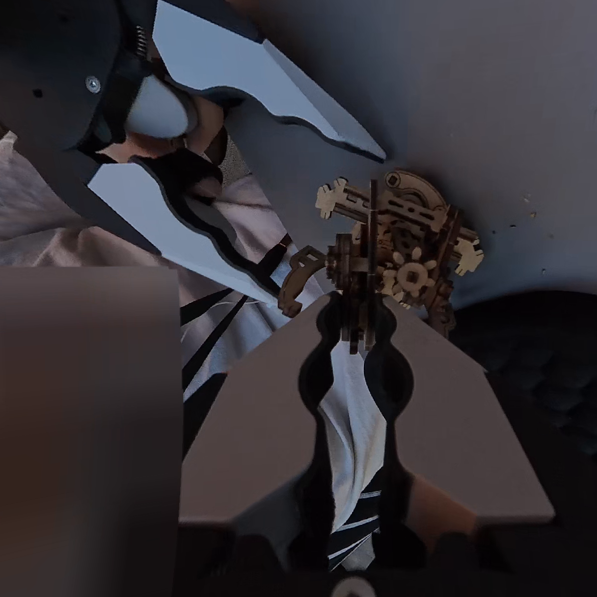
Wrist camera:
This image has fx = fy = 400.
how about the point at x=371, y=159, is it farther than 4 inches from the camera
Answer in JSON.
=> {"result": true}
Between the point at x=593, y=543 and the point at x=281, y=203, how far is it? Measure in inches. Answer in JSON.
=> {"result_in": 10.0}
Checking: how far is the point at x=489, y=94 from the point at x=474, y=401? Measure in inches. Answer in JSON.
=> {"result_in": 4.6}
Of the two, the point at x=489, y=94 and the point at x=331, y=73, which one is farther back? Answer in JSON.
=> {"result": "point at x=331, y=73"}
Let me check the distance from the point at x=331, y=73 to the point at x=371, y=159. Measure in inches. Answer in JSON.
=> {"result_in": 1.9}
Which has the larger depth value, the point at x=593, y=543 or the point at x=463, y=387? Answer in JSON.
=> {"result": "point at x=463, y=387"}
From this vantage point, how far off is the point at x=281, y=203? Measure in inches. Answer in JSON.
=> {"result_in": 11.0}
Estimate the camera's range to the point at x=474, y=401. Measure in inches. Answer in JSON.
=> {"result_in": 3.1}
